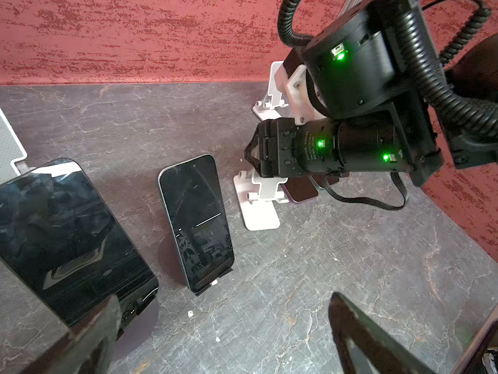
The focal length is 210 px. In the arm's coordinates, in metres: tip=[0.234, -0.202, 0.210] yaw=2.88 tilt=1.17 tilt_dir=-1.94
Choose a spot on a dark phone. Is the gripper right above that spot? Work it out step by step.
Dark phone: at (300, 190)
Where the gripper would land: (183, 345)
Gap right in the image ≈ 0.208 m
Gap up in the image ≈ 0.244 m
Image right, in the arm's axes = (cos(yaw), sin(yaw)) = (cos(2.88), sin(2.88)) = (-0.966, 0.259)
Image up, in the arm's axes = (-sin(yaw), cos(yaw)) = (-0.259, -0.966)
Move = gap right * image right + gap up * image up = 0.208 * (-0.966, 0.259) + 0.244 * (-0.259, -0.966) = (-0.264, -0.182) m
New position = tip + move = (0.234, -0.202) + (-0.264, -0.182) = (-0.030, -0.384) m
Length of the move = sqrt((-0.264)^2 + (-0.182)^2) = 0.321 m
Lined up (within 0.02 m)? 0.321 >= 0.02, so no
